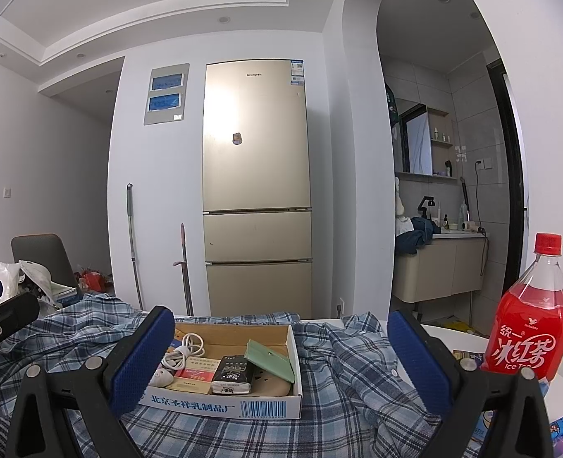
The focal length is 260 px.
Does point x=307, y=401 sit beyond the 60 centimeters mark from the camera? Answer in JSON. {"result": false}
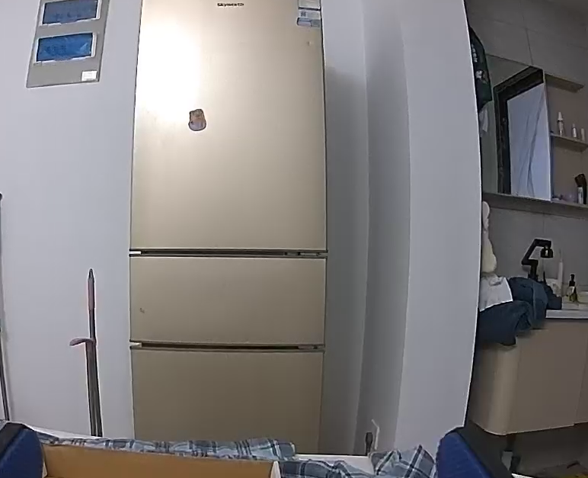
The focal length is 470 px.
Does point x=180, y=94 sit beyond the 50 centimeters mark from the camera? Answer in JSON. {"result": true}
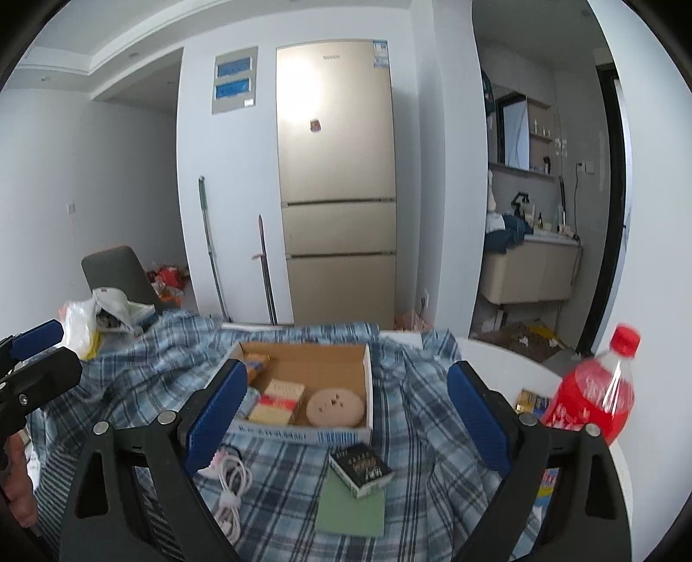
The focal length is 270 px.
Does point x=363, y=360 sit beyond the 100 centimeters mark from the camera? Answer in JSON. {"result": false}
